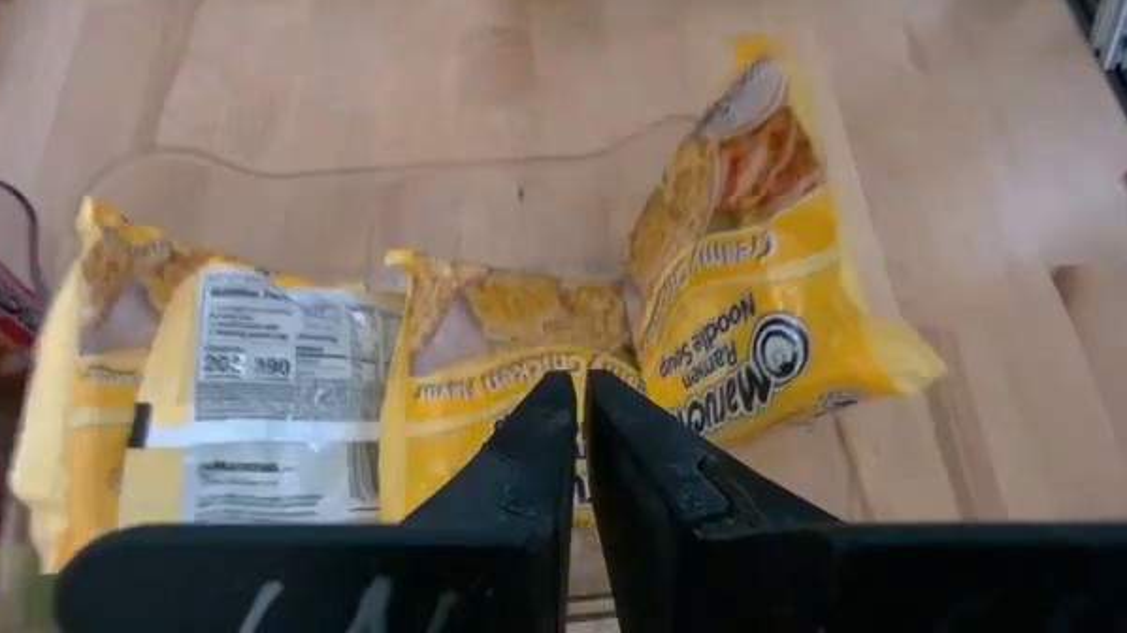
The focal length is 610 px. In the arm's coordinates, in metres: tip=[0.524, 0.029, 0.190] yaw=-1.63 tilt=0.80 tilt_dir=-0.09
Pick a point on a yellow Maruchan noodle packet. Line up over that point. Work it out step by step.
Yellow Maruchan noodle packet: at (255, 443)
Where the gripper would land: (542, 520)
Gap right in the picture ≈ -0.098 m
Gap up in the picture ≈ 0.014 m
Picture right, in the arm's axes = (cos(yaw), sin(yaw)) = (cos(-1.63), sin(-1.63)) = (-0.059, -0.998)
Picture up, in the arm's axes = (-sin(yaw), cos(yaw)) = (0.998, -0.059)
Move = gap right × picture right + gap up × picture up = -0.098 × (-0.059, -0.998) + 0.014 × (0.998, -0.059) = (0.020, 0.097) m
Goal = tip + move = (0.524, 0.029) + (0.020, 0.097) = (0.544, 0.126) m
Distance to move = √(0.020² + 0.097²) = 0.099 m
Lined up already (within 0.02 m)? 0.099 ≥ 0.02, so no
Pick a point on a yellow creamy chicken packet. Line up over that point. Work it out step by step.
Yellow creamy chicken packet: at (502, 324)
Where the gripper would land: (542, 520)
Gap right in the picture ≈ -0.018 m
Gap up in the picture ≈ 0.066 m
Picture right, in the arm's axes = (cos(yaw), sin(yaw)) = (cos(-1.63), sin(-1.63)) = (-0.059, -0.998)
Picture up, in the arm's axes = (-sin(yaw), cos(yaw)) = (0.998, -0.059)
Move = gap right × picture right + gap up × picture up = -0.018 × (-0.059, -0.998) + 0.066 × (0.998, -0.059) = (0.067, 0.014) m
Goal = tip + move = (0.524, 0.029) + (0.067, 0.014) = (0.591, 0.043) m
Distance to move = √(0.067² + 0.014²) = 0.068 m
Lined up already (within 0.02 m)? 0.068 ≥ 0.02, so no
